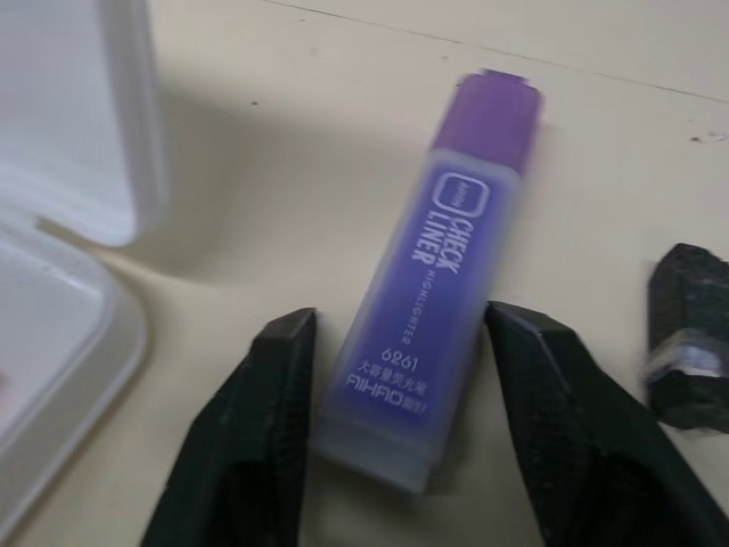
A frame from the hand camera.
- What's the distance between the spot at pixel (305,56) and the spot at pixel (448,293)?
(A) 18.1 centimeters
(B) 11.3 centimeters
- (B) 11.3 centimeters
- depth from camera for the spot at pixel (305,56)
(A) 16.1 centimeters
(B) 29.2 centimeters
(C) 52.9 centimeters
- (A) 16.1 centimeters
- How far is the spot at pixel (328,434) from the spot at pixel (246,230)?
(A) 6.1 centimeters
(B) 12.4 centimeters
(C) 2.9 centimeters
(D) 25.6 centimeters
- (A) 6.1 centimeters
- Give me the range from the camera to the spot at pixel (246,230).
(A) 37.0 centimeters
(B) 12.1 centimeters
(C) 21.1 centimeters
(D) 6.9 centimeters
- (B) 12.1 centimeters
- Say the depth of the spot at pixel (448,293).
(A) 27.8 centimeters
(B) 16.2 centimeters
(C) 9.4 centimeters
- (C) 9.4 centimeters
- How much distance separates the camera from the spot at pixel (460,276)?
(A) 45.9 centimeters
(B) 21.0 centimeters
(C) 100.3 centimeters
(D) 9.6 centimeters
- (D) 9.6 centimeters
